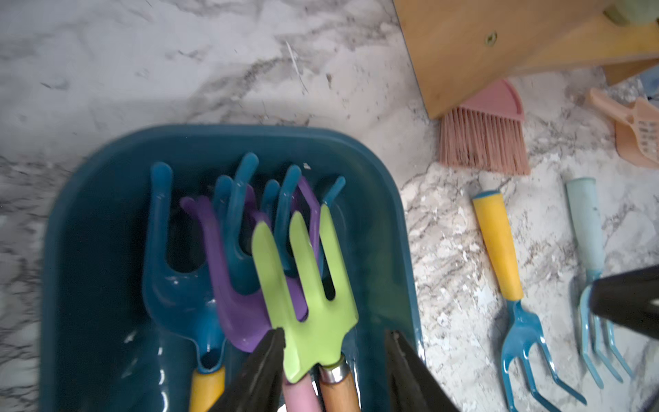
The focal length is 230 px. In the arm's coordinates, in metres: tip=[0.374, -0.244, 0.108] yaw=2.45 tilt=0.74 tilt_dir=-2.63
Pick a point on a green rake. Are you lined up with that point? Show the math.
Green rake: pixel (307, 284)
Going straight down, the gripper lands at: (304, 312)
Error right in the picture ~ 0.001 m
Error up in the picture ~ 0.016 m
Picture right, in the arm's axes = (cos(yaw), sin(yaw)) = (cos(2.45), sin(2.45)) = (-0.770, 0.638)
Picture up, in the arm's axes = (-sin(yaw), cos(yaw)) = (-0.638, -0.770)
Move = error right * picture right + error up * picture up = 0.001 * (-0.770, 0.638) + 0.016 * (-0.638, -0.770) = (-0.011, -0.012) m
Target = tip + move = (0.374, -0.244) + (-0.011, -0.012) = (0.363, -0.256) m
Distance to move = sqrt((-0.011)**2 + (-0.012)**2) = 0.016 m
Lined up (within 0.02 m)? 0.016 < 0.02, so yes
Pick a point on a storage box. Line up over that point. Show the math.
Storage box: pixel (106, 214)
Going straight down, the gripper lands at: (304, 312)
Error right in the picture ~ -0.102 m
Error up in the picture ~ 0.052 m
Picture right, in the arm's axes = (cos(yaw), sin(yaw)) = (cos(2.45), sin(2.45)) = (-0.770, 0.638)
Picture up, in the arm's axes = (-sin(yaw), cos(yaw)) = (-0.638, -0.770)
Move = error right * picture right + error up * picture up = -0.102 * (-0.770, 0.638) + 0.052 * (-0.638, -0.770) = (0.045, -0.105) m
Target = tip + move = (0.374, -0.244) + (0.045, -0.105) = (0.419, -0.349) m
Distance to move = sqrt(0.045**2 + (-0.105)**2) = 0.114 m
Lined up to begin with (within 0.02 m)? 0.114 >= 0.02, so no
